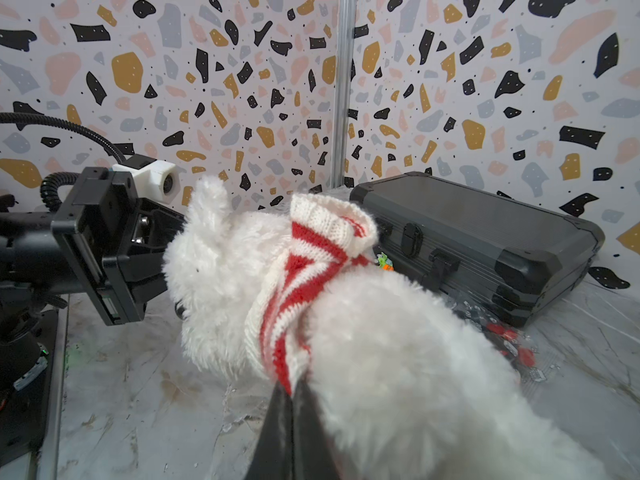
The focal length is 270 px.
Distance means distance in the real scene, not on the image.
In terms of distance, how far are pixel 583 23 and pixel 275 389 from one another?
653 millimetres

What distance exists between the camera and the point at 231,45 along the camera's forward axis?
23.05 inches

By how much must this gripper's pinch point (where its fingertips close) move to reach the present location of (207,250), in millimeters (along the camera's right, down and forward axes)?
(-52, -44, 51)

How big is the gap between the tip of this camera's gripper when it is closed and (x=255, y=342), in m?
0.02

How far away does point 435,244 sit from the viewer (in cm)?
42.6

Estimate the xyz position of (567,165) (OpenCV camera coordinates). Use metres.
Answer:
(0.417, -0.120, 0.509)

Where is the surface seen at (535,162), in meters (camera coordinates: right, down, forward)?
(0.388, -0.133, 0.538)

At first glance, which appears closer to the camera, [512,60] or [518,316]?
[518,316]

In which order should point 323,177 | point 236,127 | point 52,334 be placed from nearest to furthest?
1. point 52,334
2. point 236,127
3. point 323,177

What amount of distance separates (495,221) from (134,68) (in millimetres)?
687

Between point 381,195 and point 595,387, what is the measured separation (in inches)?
13.55

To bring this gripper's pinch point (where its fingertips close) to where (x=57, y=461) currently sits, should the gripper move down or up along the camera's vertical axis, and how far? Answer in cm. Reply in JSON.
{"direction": "down", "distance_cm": 13.6}

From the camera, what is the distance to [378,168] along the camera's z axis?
0.80m

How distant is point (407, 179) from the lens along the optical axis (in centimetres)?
60.0

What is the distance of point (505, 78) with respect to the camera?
537 mm

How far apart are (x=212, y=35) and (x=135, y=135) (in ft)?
0.85

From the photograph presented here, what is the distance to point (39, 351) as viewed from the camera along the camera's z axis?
0.919 feet

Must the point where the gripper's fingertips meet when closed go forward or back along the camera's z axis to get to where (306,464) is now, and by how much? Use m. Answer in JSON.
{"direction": "back", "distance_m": 0.034}

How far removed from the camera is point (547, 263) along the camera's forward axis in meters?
0.34

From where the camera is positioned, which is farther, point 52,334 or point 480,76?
point 480,76

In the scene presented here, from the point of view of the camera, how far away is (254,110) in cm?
66.7

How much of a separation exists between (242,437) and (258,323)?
8.28 inches

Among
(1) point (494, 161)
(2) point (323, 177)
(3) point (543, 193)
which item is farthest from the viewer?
(2) point (323, 177)

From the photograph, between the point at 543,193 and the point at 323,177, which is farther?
the point at 323,177

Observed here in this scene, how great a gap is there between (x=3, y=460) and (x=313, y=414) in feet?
1.10

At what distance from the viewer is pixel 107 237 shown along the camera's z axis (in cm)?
16.6

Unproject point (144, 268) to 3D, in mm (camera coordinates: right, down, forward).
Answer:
(-121, 18, 173)
